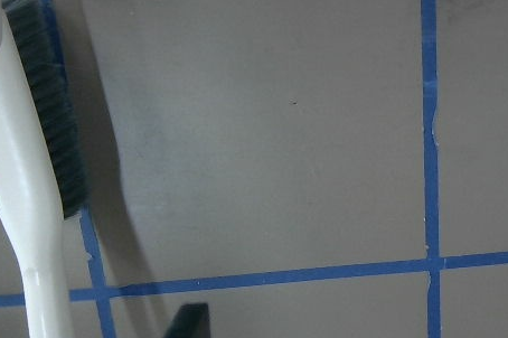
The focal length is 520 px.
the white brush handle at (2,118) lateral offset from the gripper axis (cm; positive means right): -19.6
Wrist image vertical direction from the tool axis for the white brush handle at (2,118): up
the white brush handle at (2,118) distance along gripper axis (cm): 13.8
